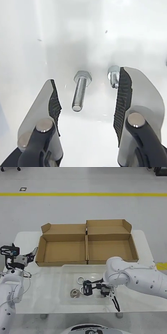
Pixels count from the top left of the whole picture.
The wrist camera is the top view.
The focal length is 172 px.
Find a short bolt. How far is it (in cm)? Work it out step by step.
Pixel: (112, 76)
Opposite edges: (112, 87), (114, 65)
Apparent size = sqrt((114 - 112)^2 + (87 - 65)^2) = 22 px
Actual size ≈ 1.9 cm
Depth = focal length * actual size / apparent size = 172 * 1.9 / 22 = 14.9 cm
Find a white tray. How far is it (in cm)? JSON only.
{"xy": [0, 19], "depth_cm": 12.8}
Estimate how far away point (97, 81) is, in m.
0.16
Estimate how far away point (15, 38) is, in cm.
13.7
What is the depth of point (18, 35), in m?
0.14
